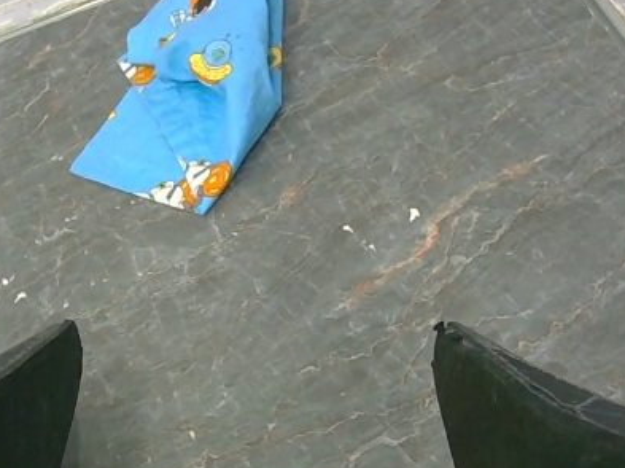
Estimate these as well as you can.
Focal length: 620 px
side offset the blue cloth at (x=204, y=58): 0.045 metres to the left
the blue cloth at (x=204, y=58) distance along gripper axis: 0.376 metres
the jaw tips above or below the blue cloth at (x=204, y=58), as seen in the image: below
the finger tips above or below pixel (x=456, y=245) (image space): below
